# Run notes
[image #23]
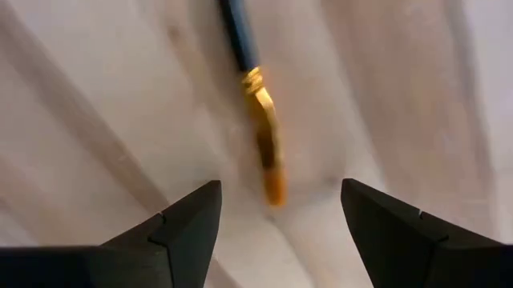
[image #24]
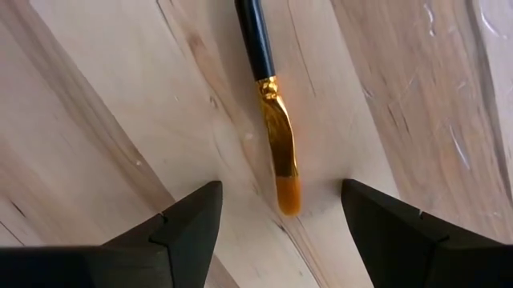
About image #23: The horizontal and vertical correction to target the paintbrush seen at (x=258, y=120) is 1.2 cm to the left and 3.0 cm up.
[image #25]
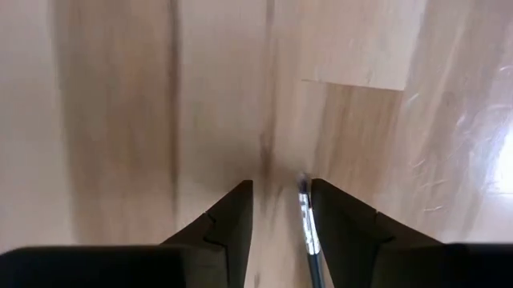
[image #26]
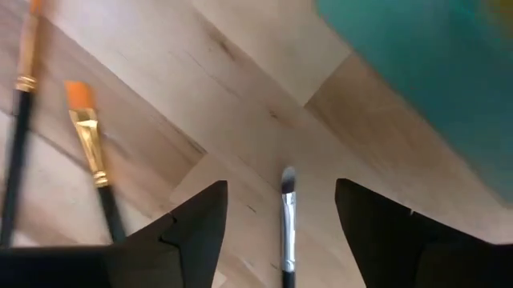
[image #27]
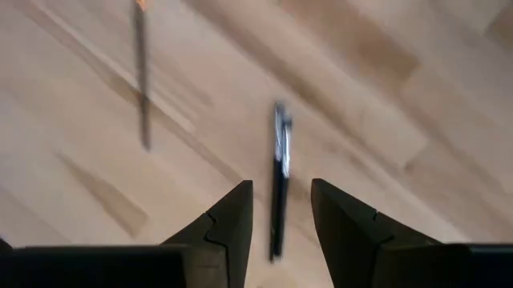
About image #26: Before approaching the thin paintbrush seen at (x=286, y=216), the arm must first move 0.2 cm to the right and 2.1 cm down.
